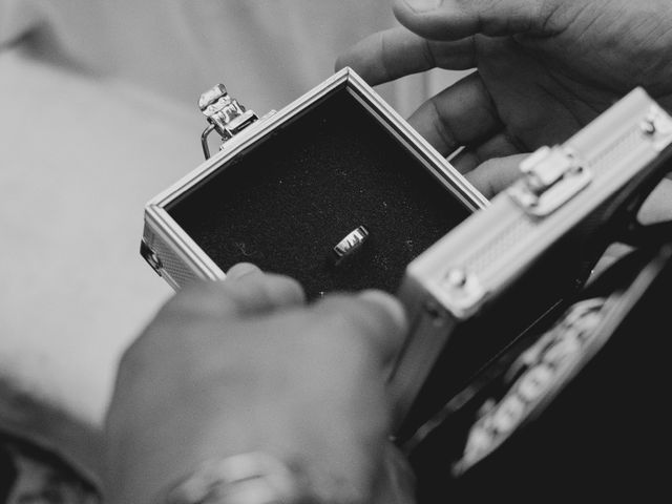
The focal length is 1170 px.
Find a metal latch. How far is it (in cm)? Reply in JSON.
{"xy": [549, 180], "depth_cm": 31.3}
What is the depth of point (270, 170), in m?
0.41
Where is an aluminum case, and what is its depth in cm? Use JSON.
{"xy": [185, 248], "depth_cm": 37.8}
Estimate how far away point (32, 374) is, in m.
0.54
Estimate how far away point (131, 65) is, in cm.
59.5
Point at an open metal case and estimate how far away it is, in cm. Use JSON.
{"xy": [308, 194], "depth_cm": 41.0}
